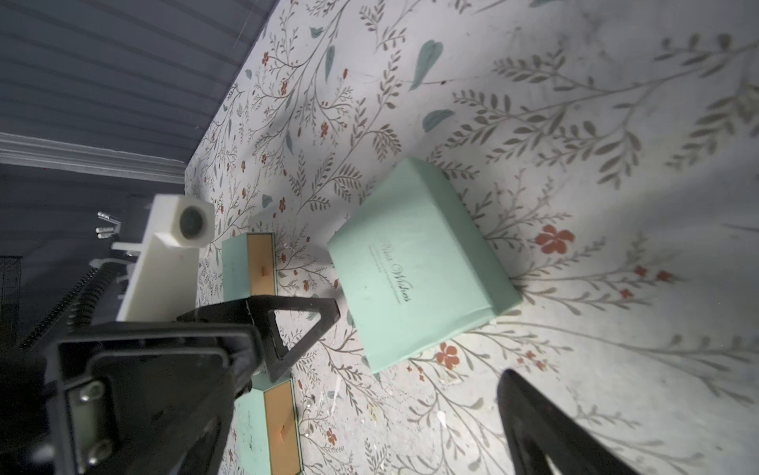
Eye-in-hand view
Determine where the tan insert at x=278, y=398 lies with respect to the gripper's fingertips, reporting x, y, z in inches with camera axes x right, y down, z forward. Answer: (-4.0, 4.8, 7.9)
